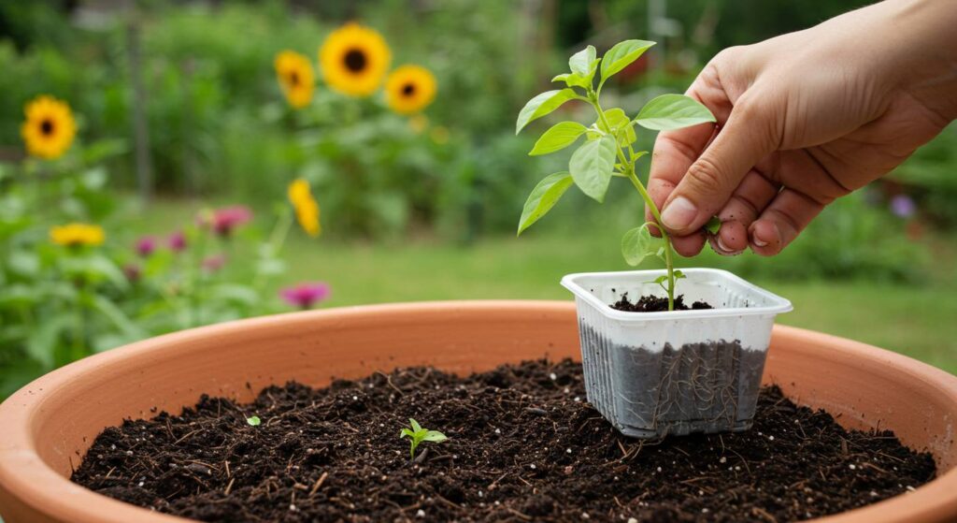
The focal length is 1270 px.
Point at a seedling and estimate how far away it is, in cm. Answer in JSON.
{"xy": [607, 148], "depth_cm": 48.5}
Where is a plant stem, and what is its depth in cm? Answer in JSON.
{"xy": [642, 194], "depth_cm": 51.9}
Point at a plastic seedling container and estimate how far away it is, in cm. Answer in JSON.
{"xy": [675, 352], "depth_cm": 51.8}
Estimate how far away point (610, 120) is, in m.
0.532
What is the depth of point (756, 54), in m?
0.538
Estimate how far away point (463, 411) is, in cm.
58.0
